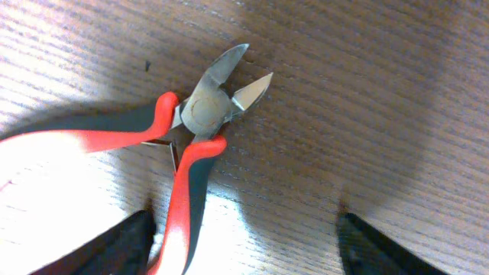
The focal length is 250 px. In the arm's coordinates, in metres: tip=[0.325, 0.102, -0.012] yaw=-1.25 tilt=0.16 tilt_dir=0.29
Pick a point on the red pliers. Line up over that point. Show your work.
Red pliers: at (97, 133)
Where the gripper would land: (243, 220)
Error right in the image ~ -0.045 m
Error up in the image ~ 0.038 m
Image right, in the arm's axes = (cos(yaw), sin(yaw)) = (cos(-1.25), sin(-1.25)) = (0.315, -0.949)
Image up, in the arm's axes = (-sin(yaw), cos(yaw)) = (0.949, 0.315)
Move = error right * image right + error up * image up = -0.045 * (0.315, -0.949) + 0.038 * (0.949, 0.315) = (0.022, 0.055) m
New position = tip + move = (0.325, 0.102) + (0.022, 0.055) = (0.347, 0.157) m
Length of the move = sqrt(0.022**2 + 0.055**2) = 0.059 m
Lined up before moving (within 0.02 m)? 0.059 >= 0.02, so no
